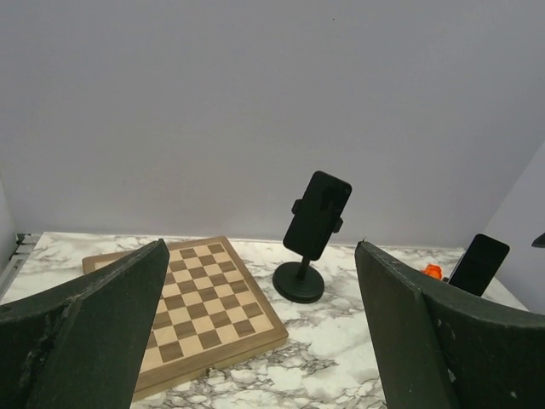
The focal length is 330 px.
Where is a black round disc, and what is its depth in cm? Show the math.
Pixel: (303, 291)
Edge pixels: (273, 274), (322, 291)
Span in pixels = sqrt((322 - 273)**2 + (291 - 274)**2) = 52 px
Real span ~ 10.7 cm
Depth = focal length * real span / span in pixels = 330 * 10.7 / 52 = 67.9 cm
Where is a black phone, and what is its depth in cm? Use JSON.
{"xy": [478, 266], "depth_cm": 71.8}
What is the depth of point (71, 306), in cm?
8.0
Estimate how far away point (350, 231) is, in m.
0.868
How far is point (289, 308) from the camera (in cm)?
65.3
